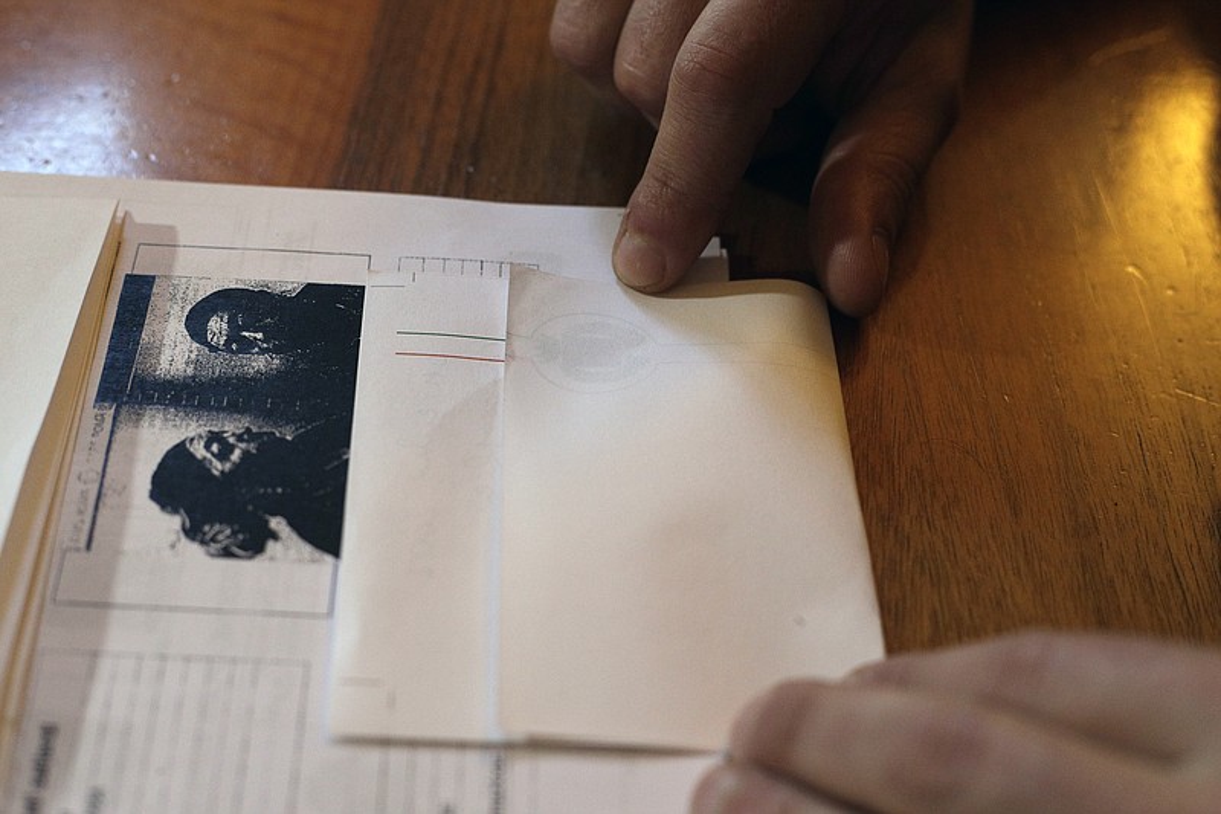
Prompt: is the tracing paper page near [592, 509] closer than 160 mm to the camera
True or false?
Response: false

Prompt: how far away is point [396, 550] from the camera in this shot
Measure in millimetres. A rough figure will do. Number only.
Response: 343

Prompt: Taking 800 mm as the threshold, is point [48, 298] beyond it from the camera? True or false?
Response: false

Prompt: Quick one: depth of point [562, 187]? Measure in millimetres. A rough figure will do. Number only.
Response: 423

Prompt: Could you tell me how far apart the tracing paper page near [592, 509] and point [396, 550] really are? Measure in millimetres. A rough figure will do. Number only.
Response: 46

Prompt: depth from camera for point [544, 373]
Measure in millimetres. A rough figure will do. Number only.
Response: 372

